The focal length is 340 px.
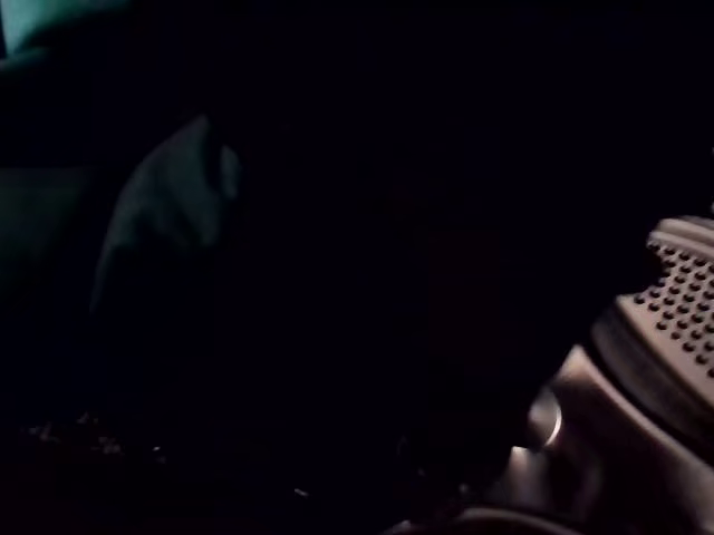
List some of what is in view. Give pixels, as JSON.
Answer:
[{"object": "perforated drum paddle", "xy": [676, 301]}, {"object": "dim rounded mass", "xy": [167, 224]}]

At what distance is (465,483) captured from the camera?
0.289ft

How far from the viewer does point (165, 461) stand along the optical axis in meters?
0.078

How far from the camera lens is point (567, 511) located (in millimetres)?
166

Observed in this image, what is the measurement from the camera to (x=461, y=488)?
0.284ft

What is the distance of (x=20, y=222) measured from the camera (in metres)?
0.077
